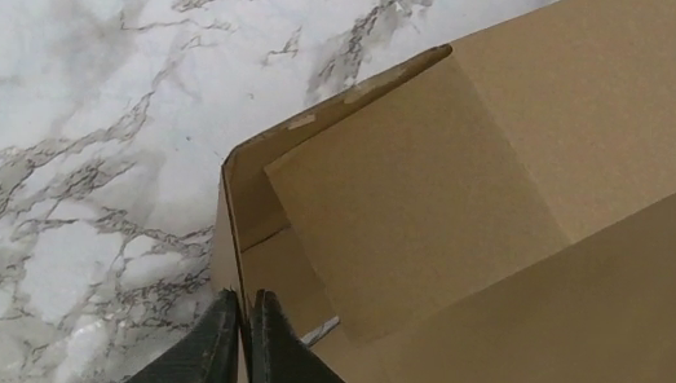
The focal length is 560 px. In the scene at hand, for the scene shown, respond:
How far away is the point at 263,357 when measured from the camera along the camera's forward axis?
0.312ft

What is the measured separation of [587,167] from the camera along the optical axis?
0.15m

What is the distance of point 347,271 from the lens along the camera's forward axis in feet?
0.50

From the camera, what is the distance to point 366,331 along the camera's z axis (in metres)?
0.15

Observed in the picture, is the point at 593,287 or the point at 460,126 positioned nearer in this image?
the point at 460,126

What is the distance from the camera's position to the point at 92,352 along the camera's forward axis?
27.5cm

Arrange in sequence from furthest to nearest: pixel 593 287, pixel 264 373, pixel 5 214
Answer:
pixel 593 287 → pixel 5 214 → pixel 264 373

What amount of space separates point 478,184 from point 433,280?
27mm

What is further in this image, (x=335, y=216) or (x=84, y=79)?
(x=84, y=79)

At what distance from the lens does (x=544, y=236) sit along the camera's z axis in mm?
144

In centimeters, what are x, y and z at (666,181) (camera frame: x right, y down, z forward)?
(8.4, -0.2, 15.5)

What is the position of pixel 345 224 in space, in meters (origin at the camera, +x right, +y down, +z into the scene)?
(0.002, 0.009, 0.154)

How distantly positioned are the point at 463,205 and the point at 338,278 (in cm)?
3.8

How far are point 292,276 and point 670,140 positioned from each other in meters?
0.19

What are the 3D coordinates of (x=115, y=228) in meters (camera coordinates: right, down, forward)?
(-0.120, 0.020, 0.289)

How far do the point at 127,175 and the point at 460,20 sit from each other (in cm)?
22.8

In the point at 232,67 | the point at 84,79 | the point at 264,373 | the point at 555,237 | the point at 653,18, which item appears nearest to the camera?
the point at 264,373

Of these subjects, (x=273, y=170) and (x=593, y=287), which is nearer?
(x=273, y=170)

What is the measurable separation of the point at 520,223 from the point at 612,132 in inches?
1.43

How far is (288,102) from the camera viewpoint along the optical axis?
33.0 centimetres

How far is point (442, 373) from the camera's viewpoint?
326 mm

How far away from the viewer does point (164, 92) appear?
0.31 meters

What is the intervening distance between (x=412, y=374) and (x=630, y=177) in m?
0.20
